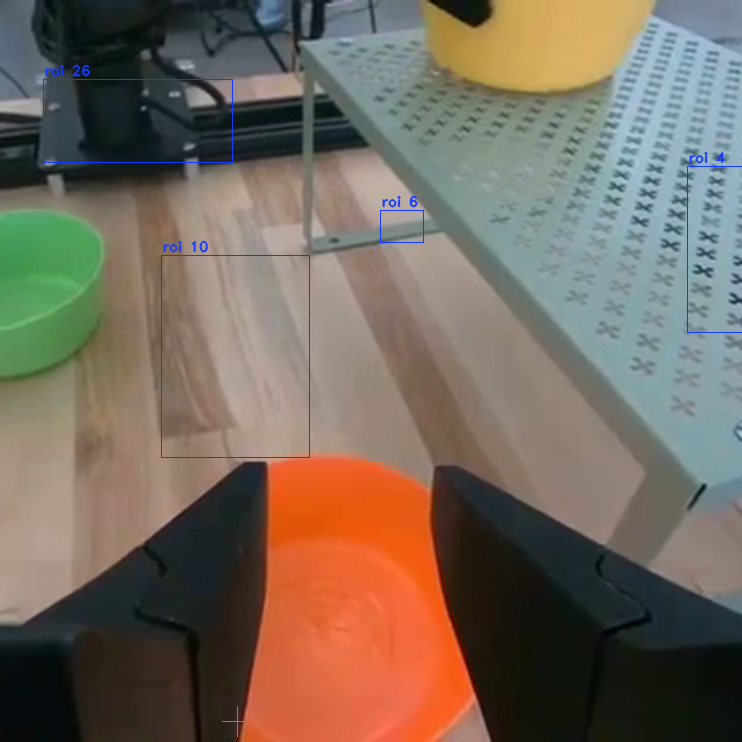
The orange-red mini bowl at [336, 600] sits 0.19 m from the gripper's fingertips.
